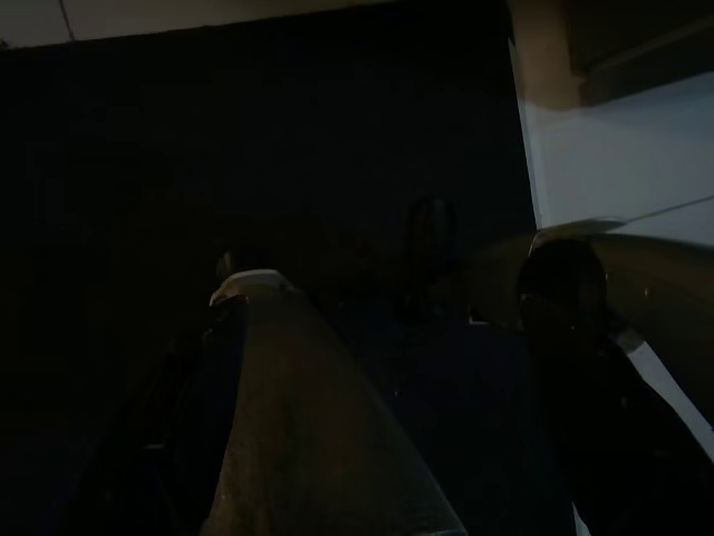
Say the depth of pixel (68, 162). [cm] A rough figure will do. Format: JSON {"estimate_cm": 54}
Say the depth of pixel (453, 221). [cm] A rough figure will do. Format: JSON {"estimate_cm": 65}
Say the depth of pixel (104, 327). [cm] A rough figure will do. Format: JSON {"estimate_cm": 56}
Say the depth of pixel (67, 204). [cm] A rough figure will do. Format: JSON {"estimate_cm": 54}
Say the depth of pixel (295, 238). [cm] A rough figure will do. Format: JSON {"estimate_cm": 61}
